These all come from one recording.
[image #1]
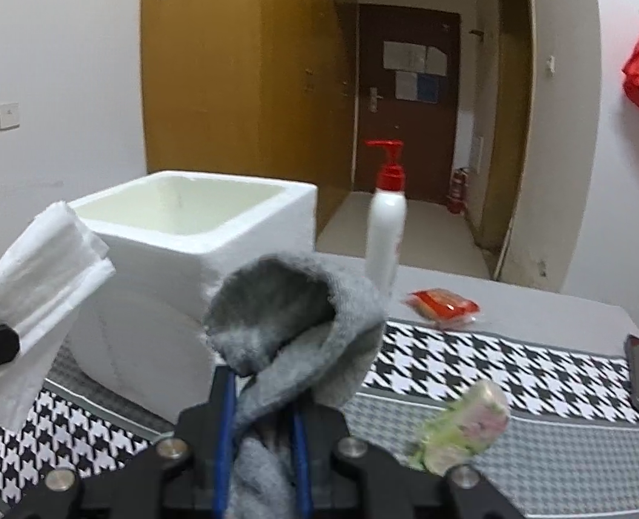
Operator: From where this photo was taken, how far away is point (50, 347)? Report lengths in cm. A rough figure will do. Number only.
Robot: 15
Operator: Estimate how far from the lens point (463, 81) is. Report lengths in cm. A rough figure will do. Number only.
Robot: 322
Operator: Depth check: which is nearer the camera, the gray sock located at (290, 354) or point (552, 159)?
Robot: gray sock located at (290, 354)
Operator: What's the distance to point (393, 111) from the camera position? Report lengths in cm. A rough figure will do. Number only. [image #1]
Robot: 354
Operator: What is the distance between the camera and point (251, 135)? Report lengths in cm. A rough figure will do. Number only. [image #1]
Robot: 141
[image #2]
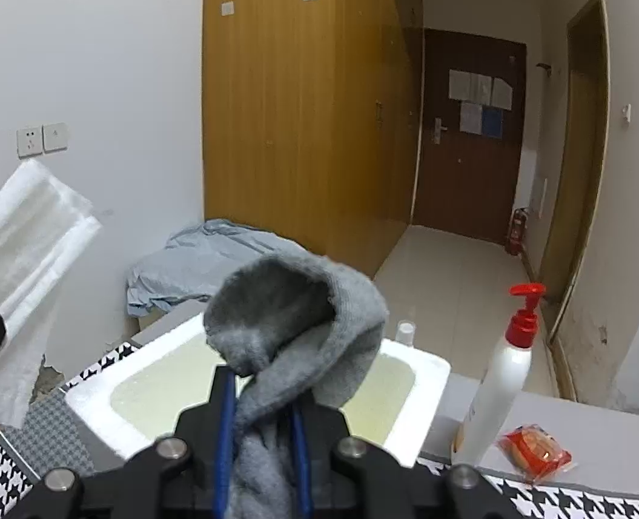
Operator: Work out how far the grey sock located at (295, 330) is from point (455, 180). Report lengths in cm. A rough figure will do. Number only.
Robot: 375
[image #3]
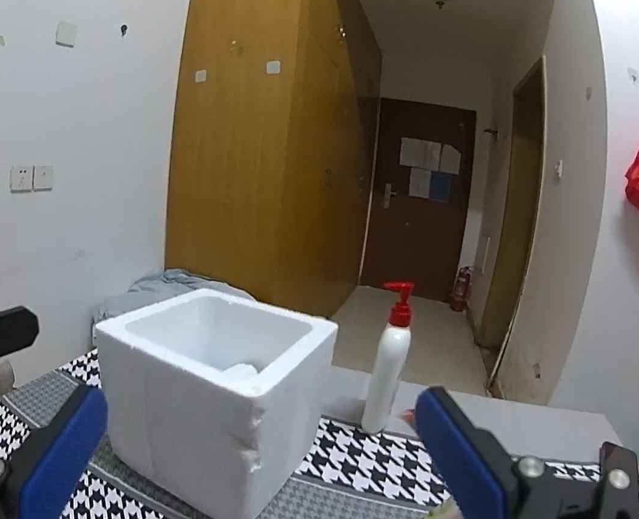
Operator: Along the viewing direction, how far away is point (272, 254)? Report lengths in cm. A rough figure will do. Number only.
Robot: 156
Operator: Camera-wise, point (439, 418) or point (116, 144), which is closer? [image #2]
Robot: point (439, 418)
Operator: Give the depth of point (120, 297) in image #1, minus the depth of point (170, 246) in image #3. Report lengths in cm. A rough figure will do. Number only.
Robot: -149
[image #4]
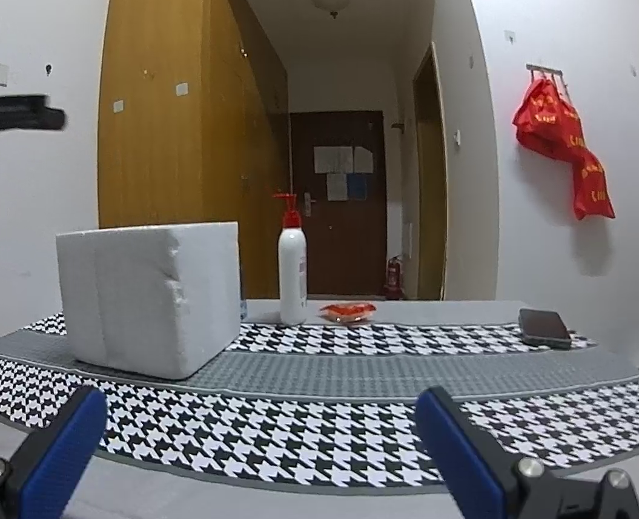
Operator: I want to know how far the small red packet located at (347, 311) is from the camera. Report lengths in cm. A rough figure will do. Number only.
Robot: 56
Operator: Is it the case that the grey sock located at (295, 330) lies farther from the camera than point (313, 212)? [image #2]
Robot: no
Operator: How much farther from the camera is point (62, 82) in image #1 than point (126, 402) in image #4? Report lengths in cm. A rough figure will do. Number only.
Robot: 68
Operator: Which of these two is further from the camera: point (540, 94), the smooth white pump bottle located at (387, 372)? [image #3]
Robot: point (540, 94)
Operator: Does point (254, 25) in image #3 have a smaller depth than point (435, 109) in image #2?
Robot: yes
